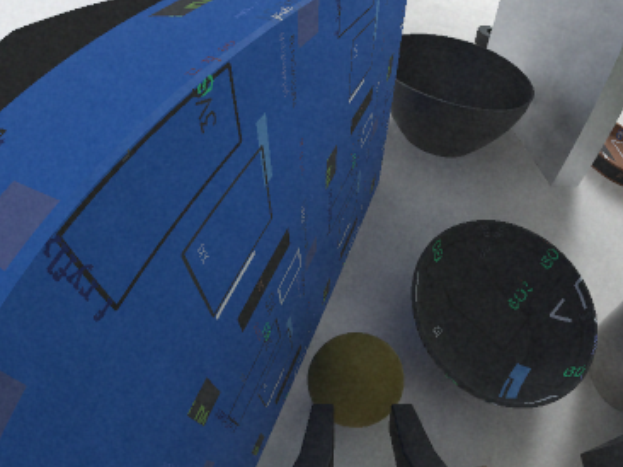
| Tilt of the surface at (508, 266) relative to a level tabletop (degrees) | 46° |
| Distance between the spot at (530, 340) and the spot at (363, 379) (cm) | 10.6 centimetres |
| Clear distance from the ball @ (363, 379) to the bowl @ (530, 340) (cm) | 1.2 centimetres |
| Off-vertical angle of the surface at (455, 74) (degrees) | 24° |
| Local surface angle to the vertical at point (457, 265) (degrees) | 43° |
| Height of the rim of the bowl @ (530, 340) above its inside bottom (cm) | 2.9 centimetres |
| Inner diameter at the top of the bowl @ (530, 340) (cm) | 9.5 centimetres |
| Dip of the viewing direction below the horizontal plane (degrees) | 52° |
